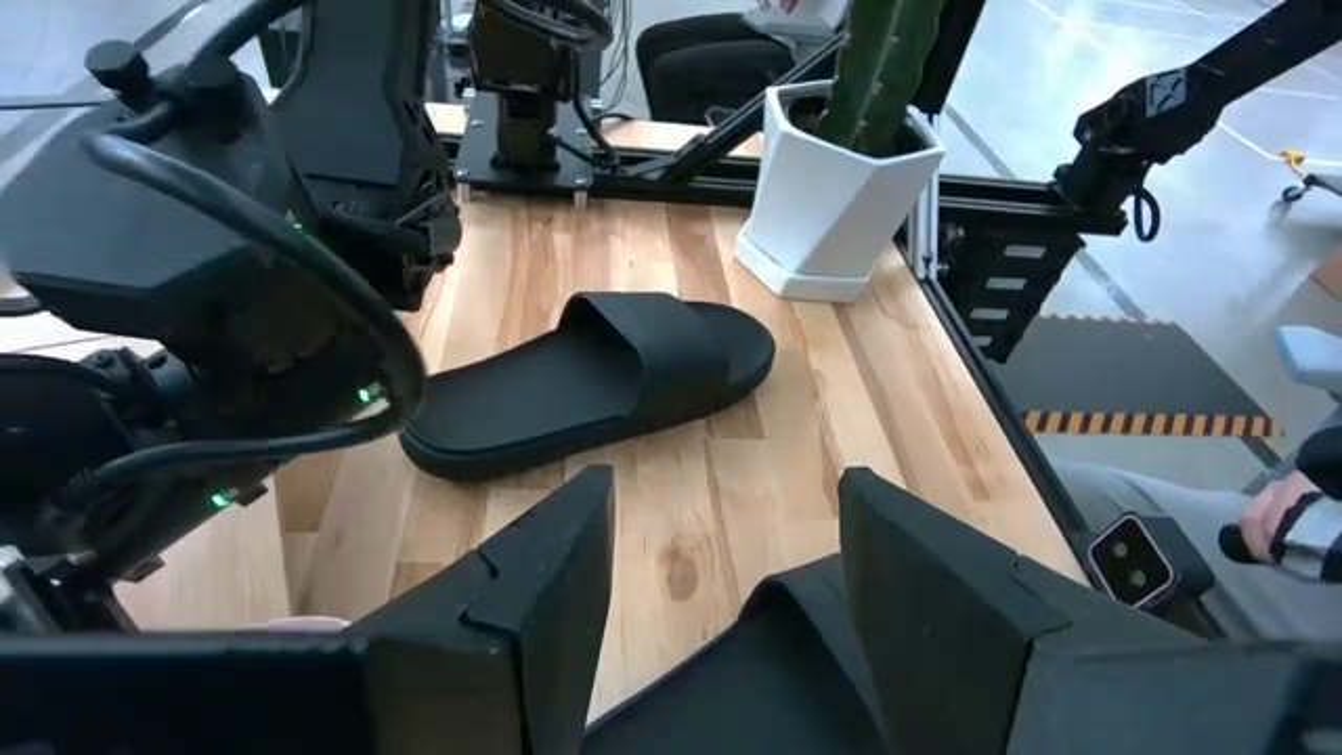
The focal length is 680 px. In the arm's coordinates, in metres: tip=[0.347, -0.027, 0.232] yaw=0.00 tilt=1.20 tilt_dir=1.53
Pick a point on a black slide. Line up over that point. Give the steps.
Black slide: at (588, 382)
Where the gripper would land: below the picture
Gap right in the picture ≈ -0.044 m
Gap up in the picture ≈ 0.259 m
Picture right, in the arm's axes = (cos(yaw), sin(yaw)) = (cos(0.00), sin(0.00)) = (1.000, 0.000)
Picture up, in the arm's axes = (-sin(yaw), cos(yaw)) = (0.000, 1.000)
Move = gap right × picture right + gap up × picture up = -0.044 × (1.000, 0.000) + 0.259 × (0.000, 1.000) = (-0.044, 0.259) m
Goal = tip + move = (0.347, -0.027) + (-0.044, 0.259) = (0.303, 0.232) m
Distance to move = √((-0.044)² + 0.259²) = 0.263 m
Lined up before the move (within 0.02 m)? 0.263 ≥ 0.02, so no
